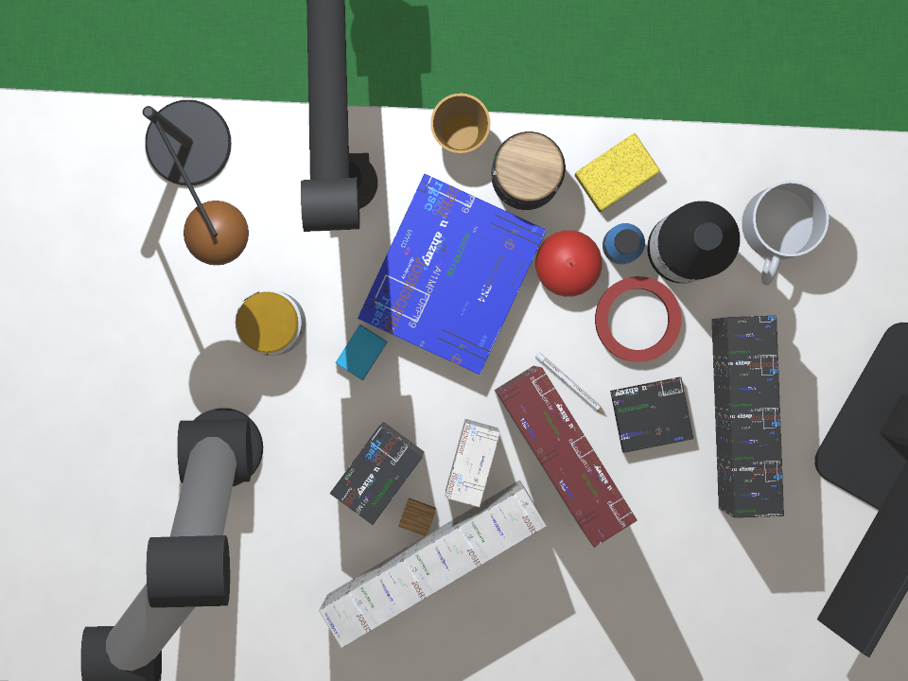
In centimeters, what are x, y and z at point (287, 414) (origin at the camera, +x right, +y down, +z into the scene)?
(-20.7, 9.2, 296.5)

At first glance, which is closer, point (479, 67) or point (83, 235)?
point (83, 235)

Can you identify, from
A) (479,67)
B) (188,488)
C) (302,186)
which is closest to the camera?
(302,186)

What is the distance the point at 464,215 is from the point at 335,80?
1.460 feet

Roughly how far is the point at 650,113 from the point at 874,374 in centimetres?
99.4

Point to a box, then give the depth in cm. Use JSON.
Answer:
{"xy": [566, 455], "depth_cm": 265.4}

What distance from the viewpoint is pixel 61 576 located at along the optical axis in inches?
116.72

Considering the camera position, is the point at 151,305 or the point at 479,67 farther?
the point at 479,67

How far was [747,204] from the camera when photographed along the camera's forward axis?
9.701ft

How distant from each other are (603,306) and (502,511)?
1.040 ft

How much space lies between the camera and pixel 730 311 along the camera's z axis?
9.728ft

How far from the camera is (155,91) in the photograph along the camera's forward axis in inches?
151.20

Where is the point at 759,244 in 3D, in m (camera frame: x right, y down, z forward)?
(0.368, -0.116, 2.884)

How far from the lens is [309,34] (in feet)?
8.301

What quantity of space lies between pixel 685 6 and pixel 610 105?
20.0cm

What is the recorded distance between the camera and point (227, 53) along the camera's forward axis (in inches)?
151.20

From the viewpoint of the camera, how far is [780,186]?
2.912 metres

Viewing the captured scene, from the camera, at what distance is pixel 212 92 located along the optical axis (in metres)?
3.840
